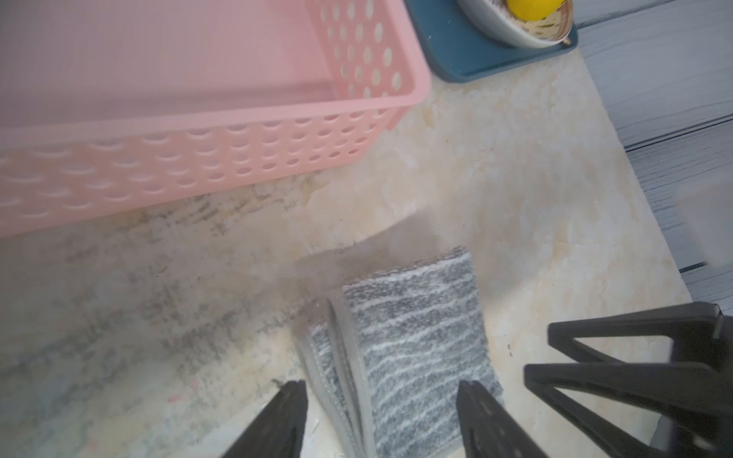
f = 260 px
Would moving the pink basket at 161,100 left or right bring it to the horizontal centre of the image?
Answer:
right
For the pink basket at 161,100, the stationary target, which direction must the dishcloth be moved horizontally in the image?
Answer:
left
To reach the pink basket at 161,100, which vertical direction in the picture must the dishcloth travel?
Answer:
up
